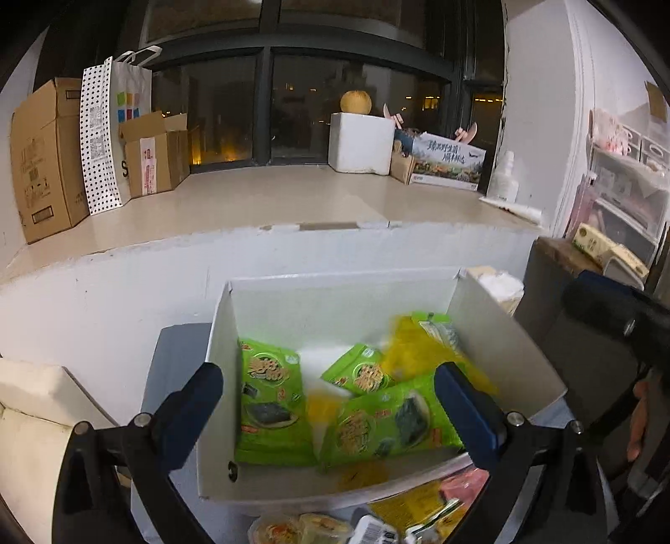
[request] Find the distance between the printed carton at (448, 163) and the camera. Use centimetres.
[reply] 65.7
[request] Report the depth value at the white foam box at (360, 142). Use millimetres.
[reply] 632
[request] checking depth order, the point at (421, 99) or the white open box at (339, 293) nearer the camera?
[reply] white open box at (339, 293)
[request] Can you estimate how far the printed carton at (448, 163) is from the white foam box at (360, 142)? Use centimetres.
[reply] 27.7
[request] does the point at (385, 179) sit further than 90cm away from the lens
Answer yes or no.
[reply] No
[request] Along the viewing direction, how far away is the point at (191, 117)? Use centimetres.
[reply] 60.3
